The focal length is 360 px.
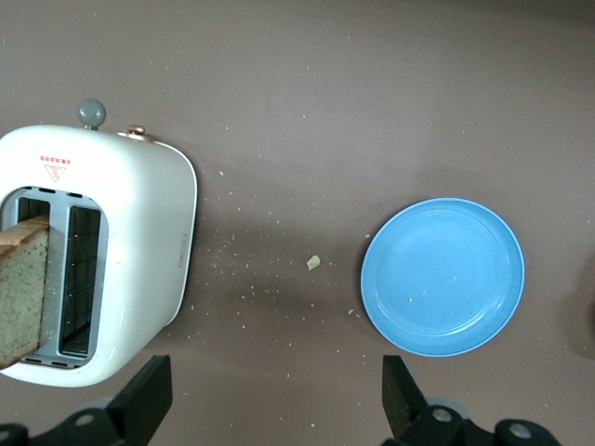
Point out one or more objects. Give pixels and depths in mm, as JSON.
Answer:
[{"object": "white toaster", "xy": [130, 242], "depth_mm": 292}, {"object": "blue plate", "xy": [442, 276], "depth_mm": 453}]

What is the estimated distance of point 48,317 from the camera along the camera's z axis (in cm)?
30.1

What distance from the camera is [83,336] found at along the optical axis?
32.8 cm

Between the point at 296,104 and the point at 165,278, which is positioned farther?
the point at 296,104

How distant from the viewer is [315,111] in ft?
1.42

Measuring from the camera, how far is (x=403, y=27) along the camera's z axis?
1.378 ft

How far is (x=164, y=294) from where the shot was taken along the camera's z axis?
37.8 cm

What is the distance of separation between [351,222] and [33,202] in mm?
325

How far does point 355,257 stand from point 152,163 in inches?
10.26

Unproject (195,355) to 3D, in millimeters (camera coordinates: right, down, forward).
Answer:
(-139, 169, 474)

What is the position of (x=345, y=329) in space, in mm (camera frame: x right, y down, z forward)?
(58, 133, 468)

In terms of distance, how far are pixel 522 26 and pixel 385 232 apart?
0.29m

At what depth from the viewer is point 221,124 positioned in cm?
43.5

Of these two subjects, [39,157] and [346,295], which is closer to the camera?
[39,157]

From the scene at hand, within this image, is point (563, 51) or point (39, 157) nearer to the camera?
point (39, 157)

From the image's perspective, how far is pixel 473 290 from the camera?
1.493ft

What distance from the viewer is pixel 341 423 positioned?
1.595ft

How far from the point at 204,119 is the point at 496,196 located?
372 mm
